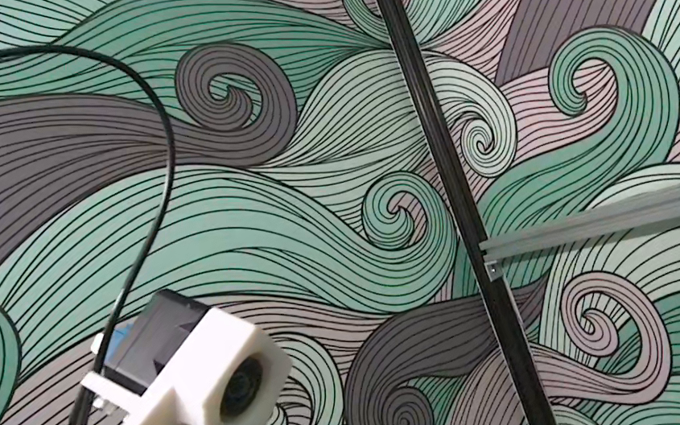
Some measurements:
How far is the spot at (385,402) from where the picture was taken, in cm? 76.7
depth of the spot at (312,348)
(Unit: cm) 74.1
What is the distance between the spot at (490,420) and the spot at (385,402), measured point to point, in cm? 18.4
Depth reading at the spot at (490,420), in cm? 83.0
What distance is there between the spot at (226,177) and the spot at (207,73), in cm? 13.8
Find the distance between the spot at (276,81) and the spot at (312,348). (Unit: cm) 35.1
What is the distance between the camera and the spot at (195,282), in cm? 69.8
